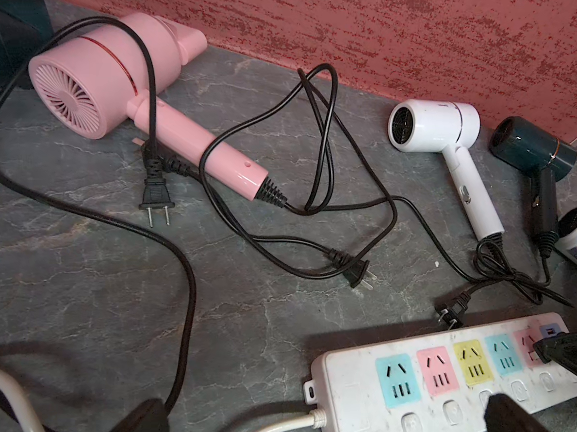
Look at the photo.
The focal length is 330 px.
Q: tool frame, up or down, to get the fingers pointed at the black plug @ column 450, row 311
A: Down.
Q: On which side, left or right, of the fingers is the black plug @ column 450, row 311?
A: Right.
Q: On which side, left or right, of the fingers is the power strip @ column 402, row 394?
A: Right.
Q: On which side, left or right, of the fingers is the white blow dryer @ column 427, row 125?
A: Right.
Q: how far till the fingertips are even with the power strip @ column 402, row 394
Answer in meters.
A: Roughly 0.110 m.
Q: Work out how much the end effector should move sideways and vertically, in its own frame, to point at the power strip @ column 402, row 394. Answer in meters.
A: Right 0.060 m, then down 0.135 m.
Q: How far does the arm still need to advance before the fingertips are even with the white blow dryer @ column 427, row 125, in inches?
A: Roughly 14.8 in.
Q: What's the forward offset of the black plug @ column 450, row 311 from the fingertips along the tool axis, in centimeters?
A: Roughly 20.2 cm.
